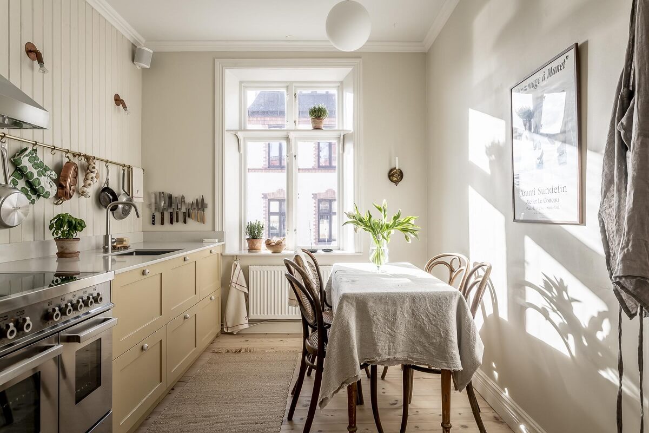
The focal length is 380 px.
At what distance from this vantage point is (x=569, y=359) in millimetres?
1614

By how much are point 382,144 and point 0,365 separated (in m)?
3.14

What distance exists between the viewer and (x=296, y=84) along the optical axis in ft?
13.1

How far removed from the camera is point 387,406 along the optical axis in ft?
7.47

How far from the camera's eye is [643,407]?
1.24m

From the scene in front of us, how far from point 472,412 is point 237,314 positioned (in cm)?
219

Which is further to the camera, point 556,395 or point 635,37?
point 556,395

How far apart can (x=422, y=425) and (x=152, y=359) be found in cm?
157

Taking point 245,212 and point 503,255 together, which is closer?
point 503,255

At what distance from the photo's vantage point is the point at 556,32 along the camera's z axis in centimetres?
167

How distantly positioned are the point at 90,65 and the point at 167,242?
156 centimetres

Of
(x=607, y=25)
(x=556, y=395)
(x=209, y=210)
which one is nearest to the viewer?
(x=607, y=25)

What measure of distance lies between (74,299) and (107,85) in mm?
2219

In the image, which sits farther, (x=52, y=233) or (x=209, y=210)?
(x=209, y=210)

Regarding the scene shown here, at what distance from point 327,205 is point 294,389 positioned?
6.70 feet

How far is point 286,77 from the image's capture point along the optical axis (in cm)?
388

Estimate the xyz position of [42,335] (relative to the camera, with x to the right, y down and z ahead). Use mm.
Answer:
(-964, 406, 1294)

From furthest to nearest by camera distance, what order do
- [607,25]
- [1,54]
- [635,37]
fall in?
1. [1,54]
2. [607,25]
3. [635,37]

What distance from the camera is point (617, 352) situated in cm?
135

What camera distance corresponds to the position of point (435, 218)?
3395 millimetres

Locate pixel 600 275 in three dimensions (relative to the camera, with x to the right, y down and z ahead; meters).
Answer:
(1.04, 0.22, 1.42)

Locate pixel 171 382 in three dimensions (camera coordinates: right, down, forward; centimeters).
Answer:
(-99, 108, 246)

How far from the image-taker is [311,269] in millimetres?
3160
